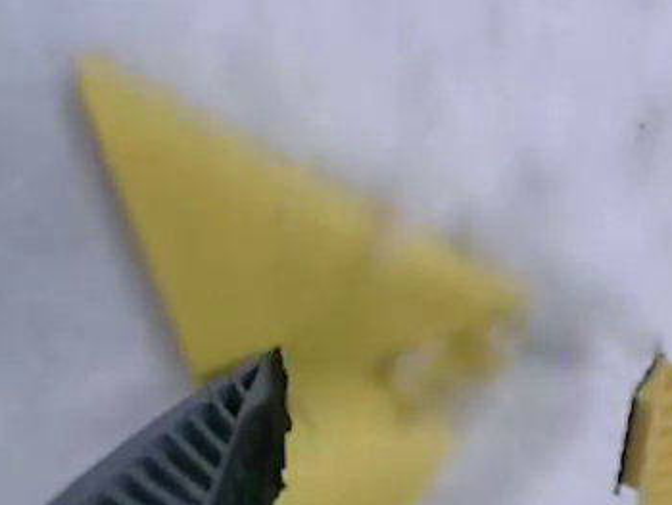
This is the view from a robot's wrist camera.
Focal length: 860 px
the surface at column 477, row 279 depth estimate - 12 cm
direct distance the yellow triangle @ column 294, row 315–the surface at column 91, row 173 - 3 cm
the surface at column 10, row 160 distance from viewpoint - 12 cm
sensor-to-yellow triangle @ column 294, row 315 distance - 12 cm
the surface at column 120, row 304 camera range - 12 cm
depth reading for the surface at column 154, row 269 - 12 cm
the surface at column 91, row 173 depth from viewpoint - 12 cm
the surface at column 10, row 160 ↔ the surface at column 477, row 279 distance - 7 cm
